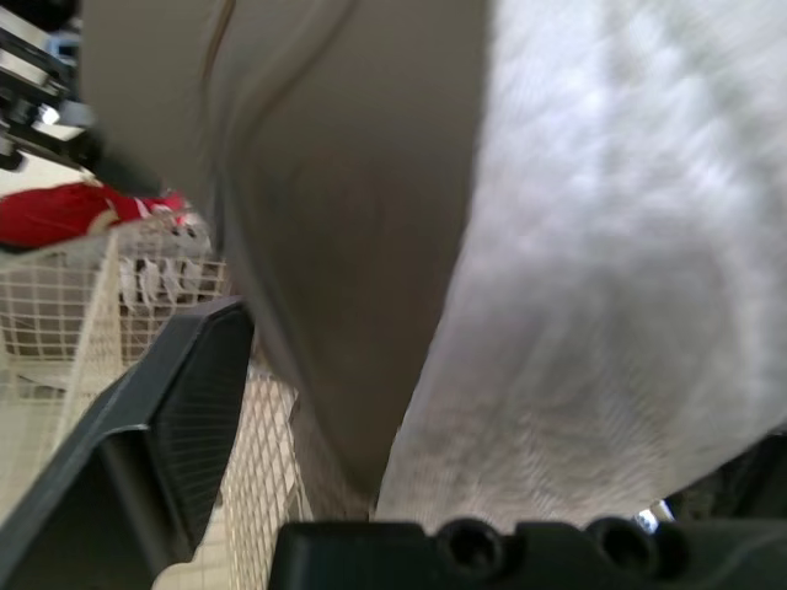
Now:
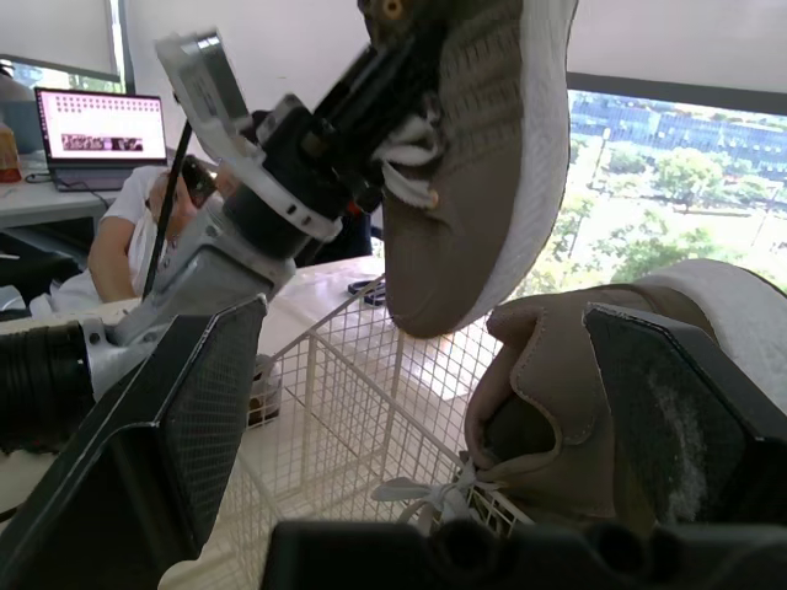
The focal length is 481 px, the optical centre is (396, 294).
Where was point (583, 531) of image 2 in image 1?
on the gripper
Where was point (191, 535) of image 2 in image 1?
on the gripper
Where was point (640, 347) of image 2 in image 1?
on the gripper
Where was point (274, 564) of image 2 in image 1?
on the gripper
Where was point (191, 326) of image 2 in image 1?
on the gripper
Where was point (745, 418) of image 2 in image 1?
on the gripper
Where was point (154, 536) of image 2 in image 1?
on the gripper
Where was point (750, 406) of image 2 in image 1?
on the gripper
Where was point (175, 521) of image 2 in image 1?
on the gripper
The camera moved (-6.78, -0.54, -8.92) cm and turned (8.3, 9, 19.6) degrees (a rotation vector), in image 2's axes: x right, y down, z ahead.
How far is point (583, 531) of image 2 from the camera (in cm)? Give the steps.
Match in image 1: it moves with the camera, so can't triangulate
Depth ≈ 5.2 cm
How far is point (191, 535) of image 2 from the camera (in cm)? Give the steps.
Match in image 1: it moves with the camera, so can't triangulate
Depth ≈ 6.8 cm
